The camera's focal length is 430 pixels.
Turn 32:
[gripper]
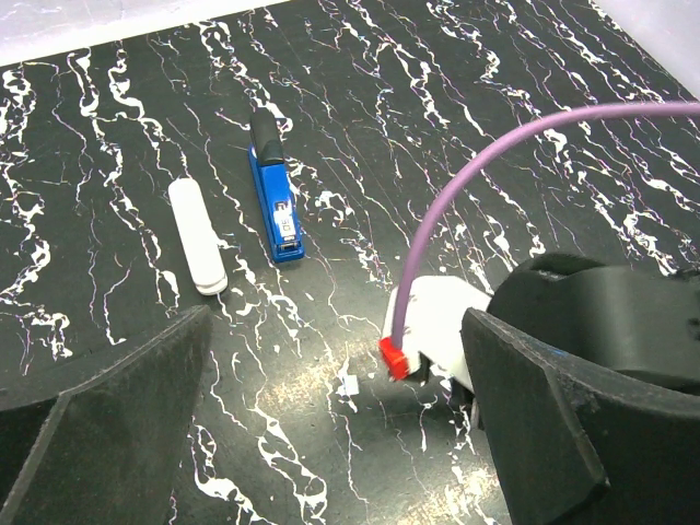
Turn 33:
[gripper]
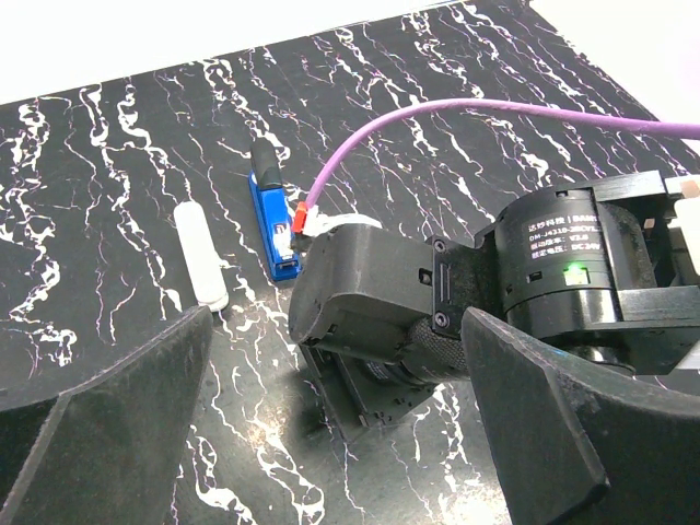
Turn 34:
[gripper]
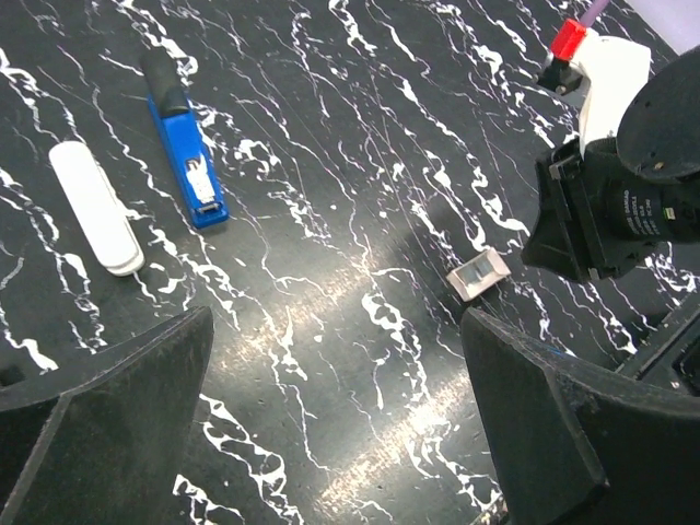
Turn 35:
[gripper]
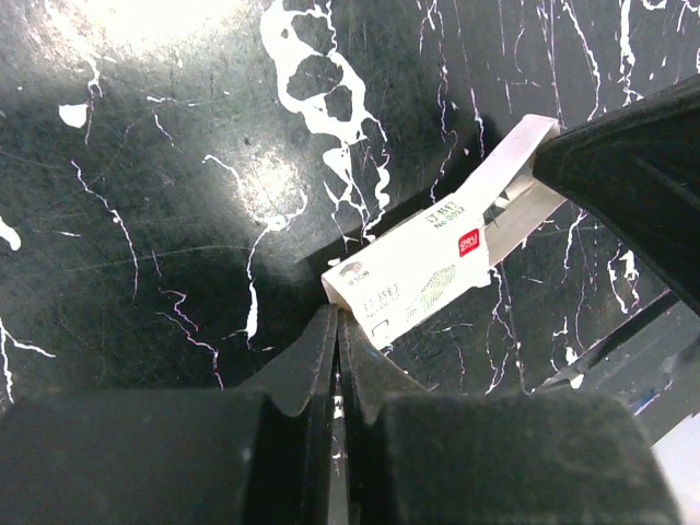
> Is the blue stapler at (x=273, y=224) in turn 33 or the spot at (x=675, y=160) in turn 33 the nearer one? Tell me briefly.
The blue stapler at (x=273, y=224) in turn 33 is in front.
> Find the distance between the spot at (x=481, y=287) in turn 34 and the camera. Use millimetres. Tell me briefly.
I'd say 400 mm.
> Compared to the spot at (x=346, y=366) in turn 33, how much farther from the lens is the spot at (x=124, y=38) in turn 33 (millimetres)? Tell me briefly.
Looks like 254 mm.
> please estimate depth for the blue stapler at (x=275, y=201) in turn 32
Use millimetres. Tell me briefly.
Maybe 413 mm.
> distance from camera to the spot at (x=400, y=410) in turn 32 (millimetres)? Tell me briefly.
Roughly 386 mm from the viewpoint.
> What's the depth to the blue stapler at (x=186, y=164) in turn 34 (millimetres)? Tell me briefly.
It's about 355 mm away.
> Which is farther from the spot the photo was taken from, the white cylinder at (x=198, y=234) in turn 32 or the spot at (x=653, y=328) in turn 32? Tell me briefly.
The white cylinder at (x=198, y=234) in turn 32 lies farther out.
